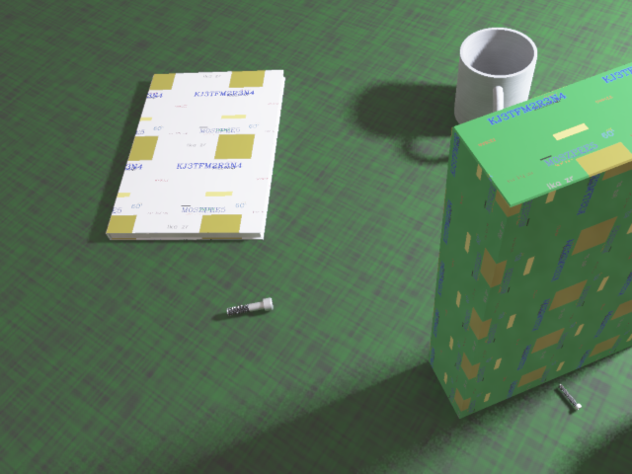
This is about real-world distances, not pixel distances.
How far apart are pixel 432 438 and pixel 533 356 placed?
117mm

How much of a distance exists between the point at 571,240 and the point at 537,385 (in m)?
0.247

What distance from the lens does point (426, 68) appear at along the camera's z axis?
0.813 metres

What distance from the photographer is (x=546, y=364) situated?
53.2 cm

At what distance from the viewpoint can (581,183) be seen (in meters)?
0.319

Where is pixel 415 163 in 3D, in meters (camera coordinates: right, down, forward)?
(0.111, -0.083, 0.728)

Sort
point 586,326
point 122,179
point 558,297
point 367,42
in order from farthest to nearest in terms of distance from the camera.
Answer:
point 367,42, point 122,179, point 586,326, point 558,297

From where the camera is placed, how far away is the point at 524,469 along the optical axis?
1.747ft

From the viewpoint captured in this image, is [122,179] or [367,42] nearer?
[122,179]

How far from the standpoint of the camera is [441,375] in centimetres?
56.5

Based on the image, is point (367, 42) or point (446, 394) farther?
point (367, 42)

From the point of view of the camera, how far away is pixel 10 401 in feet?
2.014

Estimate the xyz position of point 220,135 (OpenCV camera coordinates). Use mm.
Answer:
(-112, -119, 765)

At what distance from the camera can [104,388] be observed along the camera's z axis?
61.2 cm

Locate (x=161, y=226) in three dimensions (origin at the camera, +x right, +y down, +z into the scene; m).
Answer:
(-0.166, -0.011, 0.697)

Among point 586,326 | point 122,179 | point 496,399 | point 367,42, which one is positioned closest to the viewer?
point 586,326

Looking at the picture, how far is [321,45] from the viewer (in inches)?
33.78

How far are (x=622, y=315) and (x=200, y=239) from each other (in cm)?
41.5

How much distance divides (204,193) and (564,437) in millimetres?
432

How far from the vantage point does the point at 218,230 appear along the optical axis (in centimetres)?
68.6

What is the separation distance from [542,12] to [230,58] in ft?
1.361

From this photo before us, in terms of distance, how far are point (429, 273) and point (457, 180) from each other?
29.3 cm
